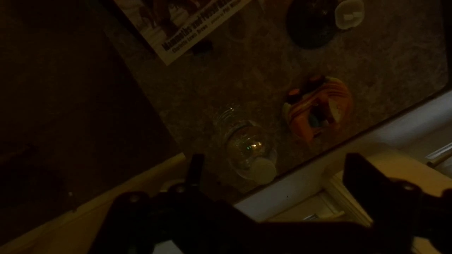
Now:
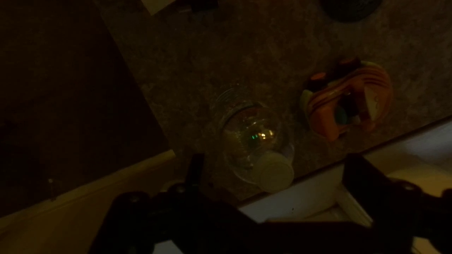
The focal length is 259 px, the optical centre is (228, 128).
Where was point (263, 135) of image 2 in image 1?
[254, 146]
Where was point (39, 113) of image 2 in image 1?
[55, 134]
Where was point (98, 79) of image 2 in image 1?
[106, 99]
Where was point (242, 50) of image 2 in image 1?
[234, 77]
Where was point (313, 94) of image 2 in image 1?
[291, 106]
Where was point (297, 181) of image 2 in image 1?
[288, 173]
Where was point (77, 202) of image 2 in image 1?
[97, 210]
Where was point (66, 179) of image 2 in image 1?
[84, 190]
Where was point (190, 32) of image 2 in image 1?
[193, 69]
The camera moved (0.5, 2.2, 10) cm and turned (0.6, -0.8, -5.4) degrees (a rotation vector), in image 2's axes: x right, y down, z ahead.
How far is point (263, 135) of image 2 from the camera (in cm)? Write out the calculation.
In image 1: (254, 146)
Lens distortion: small
With the camera's turn undone = (254, 146) rotated by (-0.6, 0.8, 5.4) degrees = (256, 151)
Disparity in y = 151 - 135 = 16 px
Pixels from centre = 151 - 128 = 23 px
Depth = (focal length * move down - pixels from centre * move ahead) / disparity = (259 * 2.2 - 23 * 10) / 16 = (569.8 - 230) / 16 = 339.8 / 16 = 21.2 cm
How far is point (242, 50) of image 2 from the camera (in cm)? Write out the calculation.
In image 1: (234, 77)
Lens distortion: small
With the camera's turn undone = (234, 77) rotated by (-0.6, 0.8, 5.4) degrees = (242, 81)
Disparity in y = 81 - 50 = 31 px
Pixels from centre = 81 - 128 = -47 px
Depth = (focal length * move down - pixels from centre * move ahead) / disparity = (259 * 2.2 - (-47) * 10) / 31 = (569.8 - (-470)) / 31 = 1039.8 / 31 = 33.5 cm
